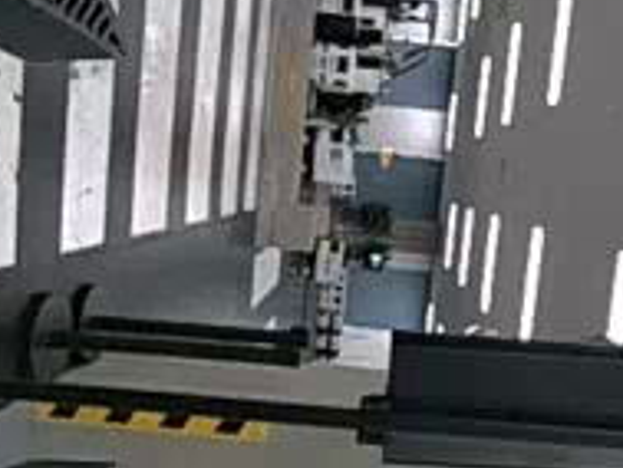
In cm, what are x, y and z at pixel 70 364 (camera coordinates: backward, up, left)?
(-281.4, -50.3, 91.3)

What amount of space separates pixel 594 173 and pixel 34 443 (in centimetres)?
415.1

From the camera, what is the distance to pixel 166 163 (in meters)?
3.83

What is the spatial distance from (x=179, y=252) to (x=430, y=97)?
7.44 m

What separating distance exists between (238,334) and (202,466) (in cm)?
47.5

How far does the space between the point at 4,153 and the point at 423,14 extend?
9325 millimetres

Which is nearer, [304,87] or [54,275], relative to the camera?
[54,275]

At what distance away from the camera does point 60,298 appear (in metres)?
2.64

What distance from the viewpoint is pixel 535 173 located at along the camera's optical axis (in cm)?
693.1

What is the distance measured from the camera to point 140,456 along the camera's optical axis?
250.3 centimetres

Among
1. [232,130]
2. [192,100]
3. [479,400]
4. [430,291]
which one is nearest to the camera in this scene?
[479,400]

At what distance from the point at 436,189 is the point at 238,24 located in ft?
20.51

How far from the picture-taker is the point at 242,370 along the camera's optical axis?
115.11 inches

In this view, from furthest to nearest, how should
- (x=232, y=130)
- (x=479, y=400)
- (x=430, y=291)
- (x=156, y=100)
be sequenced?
(x=430, y=291), (x=232, y=130), (x=156, y=100), (x=479, y=400)

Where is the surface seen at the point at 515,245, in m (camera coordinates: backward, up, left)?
(-7.134, -0.121, -2.094)

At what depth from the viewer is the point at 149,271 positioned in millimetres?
3744

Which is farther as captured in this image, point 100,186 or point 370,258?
point 370,258

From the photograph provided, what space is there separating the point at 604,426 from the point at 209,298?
3776 millimetres

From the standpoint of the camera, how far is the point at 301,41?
7.59 meters

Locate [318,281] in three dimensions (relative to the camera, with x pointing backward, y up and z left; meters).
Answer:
(-10.979, -0.743, -0.125)

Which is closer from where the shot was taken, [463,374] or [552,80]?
[463,374]

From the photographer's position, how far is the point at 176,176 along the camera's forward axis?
4030mm

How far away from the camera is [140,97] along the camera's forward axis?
3.35m
